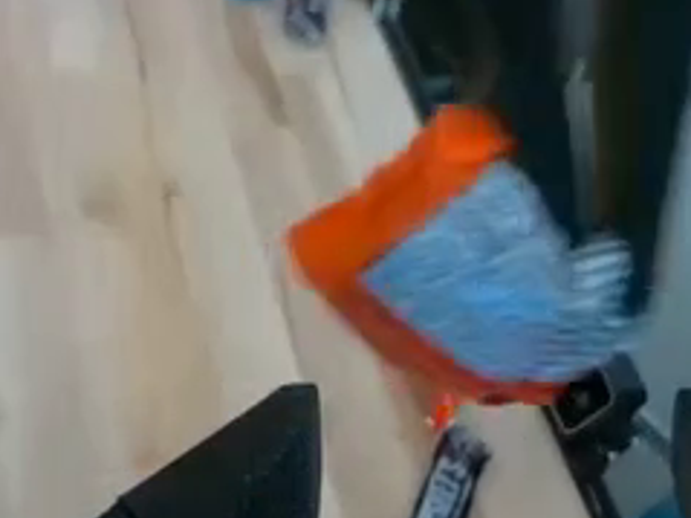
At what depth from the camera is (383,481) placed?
451mm

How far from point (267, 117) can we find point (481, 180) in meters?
0.452

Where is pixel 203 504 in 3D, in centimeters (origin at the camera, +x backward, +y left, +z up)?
(-7.6, 1.1, -2.0)

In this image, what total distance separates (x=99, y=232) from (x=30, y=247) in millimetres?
35

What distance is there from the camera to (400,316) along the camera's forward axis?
0.412ft

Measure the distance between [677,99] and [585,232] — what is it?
24mm

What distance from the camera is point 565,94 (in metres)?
0.132

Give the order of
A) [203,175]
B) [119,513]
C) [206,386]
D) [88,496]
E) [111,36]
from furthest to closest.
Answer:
[111,36] > [203,175] > [206,386] > [88,496] > [119,513]

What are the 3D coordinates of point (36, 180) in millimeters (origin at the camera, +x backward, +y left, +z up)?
(-471, 151, 38)

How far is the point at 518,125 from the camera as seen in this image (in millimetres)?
130

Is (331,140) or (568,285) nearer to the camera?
(568,285)

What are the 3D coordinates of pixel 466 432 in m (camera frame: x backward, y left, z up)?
(-0.471, -0.062, -0.088)

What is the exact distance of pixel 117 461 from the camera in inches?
15.91

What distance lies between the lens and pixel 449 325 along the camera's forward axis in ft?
0.415

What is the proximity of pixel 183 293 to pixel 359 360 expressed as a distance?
3.78 inches

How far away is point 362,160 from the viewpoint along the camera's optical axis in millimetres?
578

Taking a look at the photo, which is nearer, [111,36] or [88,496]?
[88,496]

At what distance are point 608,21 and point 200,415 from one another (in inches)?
12.99

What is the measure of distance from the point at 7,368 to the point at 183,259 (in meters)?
0.105

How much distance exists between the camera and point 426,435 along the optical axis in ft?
1.561

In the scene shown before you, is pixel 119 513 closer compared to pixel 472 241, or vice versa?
pixel 119 513

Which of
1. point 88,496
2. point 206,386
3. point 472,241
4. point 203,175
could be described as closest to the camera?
point 472,241

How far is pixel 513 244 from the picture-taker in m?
0.125
